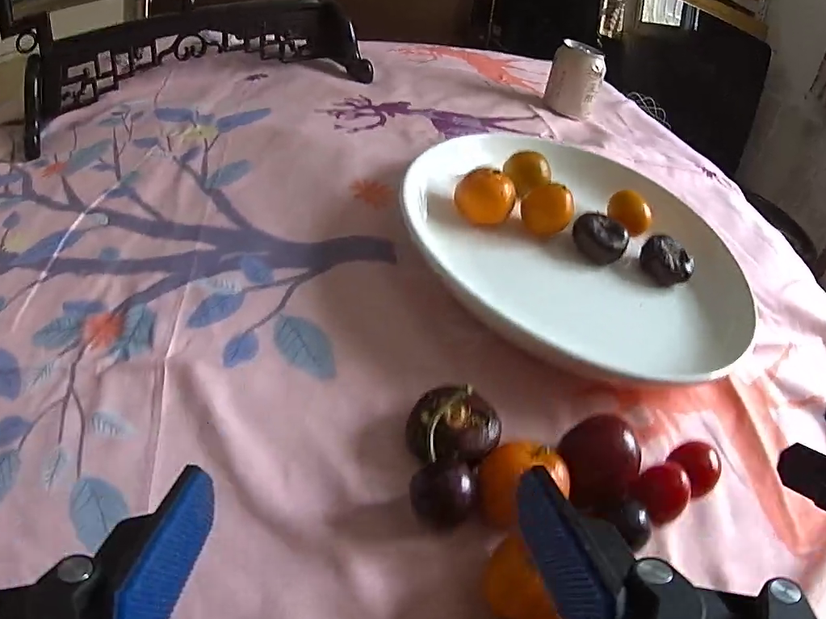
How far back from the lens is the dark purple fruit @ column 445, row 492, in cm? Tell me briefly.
Estimated at 17.4 centimetres.
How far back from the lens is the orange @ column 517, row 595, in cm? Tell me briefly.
Estimated at 14.7 centimetres.
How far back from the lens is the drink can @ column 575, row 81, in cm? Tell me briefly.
Estimated at 48.1 centimetres.
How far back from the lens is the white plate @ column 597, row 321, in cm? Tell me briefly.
Estimated at 27.0 centimetres.
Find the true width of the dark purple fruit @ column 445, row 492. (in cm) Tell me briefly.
About 2.5 centimetres, judging by the image.
